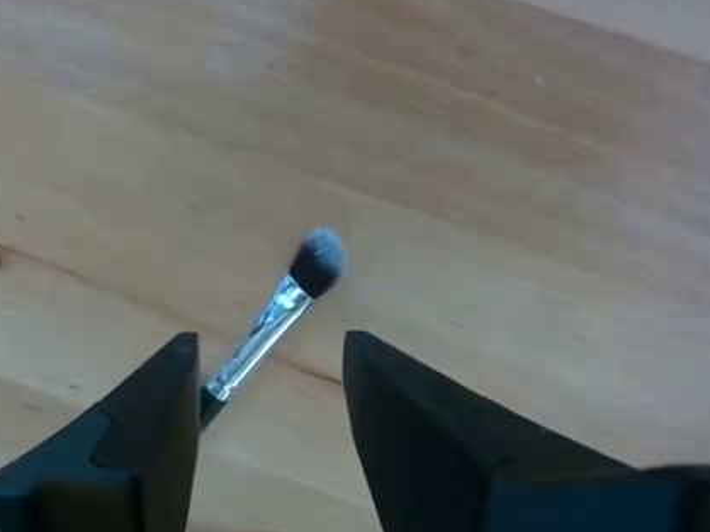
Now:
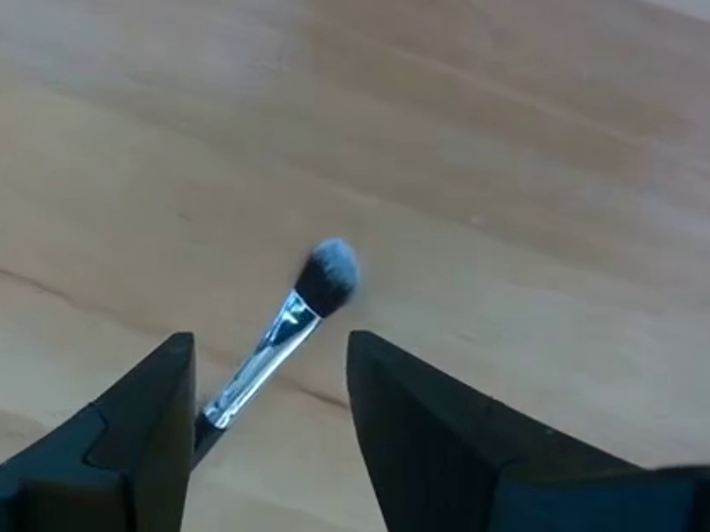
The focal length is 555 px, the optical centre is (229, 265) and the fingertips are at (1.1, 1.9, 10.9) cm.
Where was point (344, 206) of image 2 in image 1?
[332, 200]
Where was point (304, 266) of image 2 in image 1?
[298, 252]
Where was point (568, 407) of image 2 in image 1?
[541, 386]
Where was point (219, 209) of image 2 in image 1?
[220, 201]
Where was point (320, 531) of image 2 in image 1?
[315, 501]
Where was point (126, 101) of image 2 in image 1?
[141, 104]
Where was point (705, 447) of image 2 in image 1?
[673, 426]
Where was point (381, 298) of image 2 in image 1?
[367, 282]
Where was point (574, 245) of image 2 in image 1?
[543, 238]
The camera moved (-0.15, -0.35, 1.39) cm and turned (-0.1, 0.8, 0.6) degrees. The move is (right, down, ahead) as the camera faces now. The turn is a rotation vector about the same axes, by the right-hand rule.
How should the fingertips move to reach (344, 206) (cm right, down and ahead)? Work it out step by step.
Same point in image 1: (332, 200)
Lens distortion: small
Corrected for the turn = (332, 200) rotated by (0.1, -0.8, -0.6) degrees = (323, 198)
Parallax in x = 323 - 344 = -21 px
Pixels from centre = 323 - 229 = 94 px
Depth = (focal length * move right - pixels from centre * move ahead) / parallax = (555 * (-0.15) - 94 * 1.39) / (-21) = (-83.25 - 130.66) / (-21) = -213.91 / (-21) = 10.2 cm
Right of the camera = (x - centre x) * depth / focal length = (344 - 229) * 10.2 / 555 = 2.1 cm
Down from the camera = (y - centre y) * depth / focal length = (206 - 265) * 10.2 / 555 = -1.1 cm
From the fingertips = (right, down, depth) - fingertips = (2.1, -1.1, 10.2) - (1.1, 1.9, 10.9) = (1.0, -3.0, -0.7) cm
Would closing now pinch that exact spot? no
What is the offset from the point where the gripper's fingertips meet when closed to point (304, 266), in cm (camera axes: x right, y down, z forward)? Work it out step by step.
Same point in image 1: (298, 252)
Lens distortion: small, but there's too little parallax to triangulate reliably
Estimated depth ≈ 11.8 cm
Right of the camera = (x - centre x) * depth / focal length = (304 - 229) * 11.8 / 555 = 1.6 cm
Down from the camera = (y - centre y) * depth / focal length = (266 - 265) * 11.8 / 555 = 0.0 cm
From the fingertips = (right, down, depth) - fingertips = (1.6, 0.0, 11.8) - (1.1, 1.9, 10.9) = (0.5, -1.9, 0.9) cm
Would closing now pinch that exact spot? maybe
